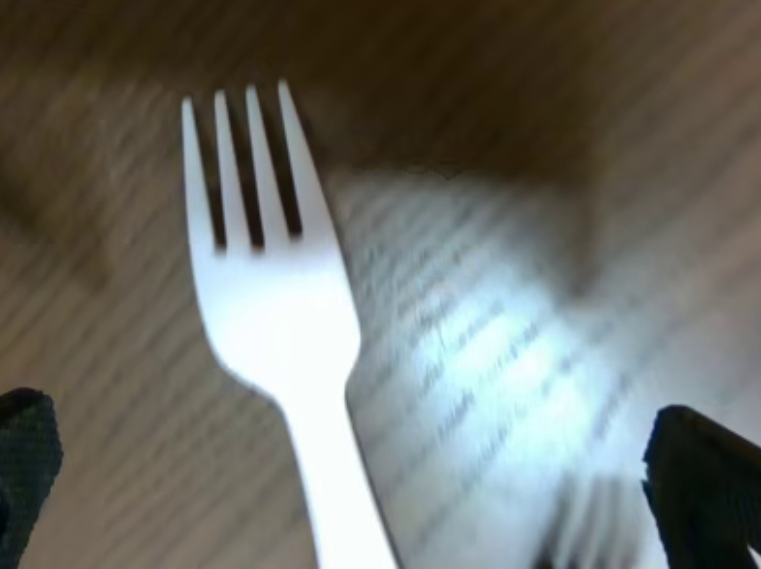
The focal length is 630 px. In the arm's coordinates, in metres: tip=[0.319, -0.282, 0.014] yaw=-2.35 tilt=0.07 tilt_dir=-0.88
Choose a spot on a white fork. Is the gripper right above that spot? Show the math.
White fork: pixel (277, 308)
Going straight down, the gripper lands at: (345, 358)
Gap right in the picture ~ -0.012 m
Gap up in the picture ~ 0.011 m
Picture right, in the arm's axes = (cos(yaw), sin(yaw)) = (cos(-2.35), sin(-2.35)) = (-0.703, -0.711)
Picture up, in the arm's axes = (-sin(yaw), cos(yaw)) = (0.711, -0.703)
Move = gap right * picture right + gap up * picture up = -0.012 * (-0.703, -0.711) + 0.011 * (0.711, -0.703) = (0.016, 0.001) m
New position = tip + move = (0.319, -0.282) + (0.016, 0.001) = (0.335, -0.281) m
Length of the move = sqrt(0.016**2 + 0.001**2) = 0.016 m
Lined up (within 0.02 m)? 0.016 < 0.02, so yes
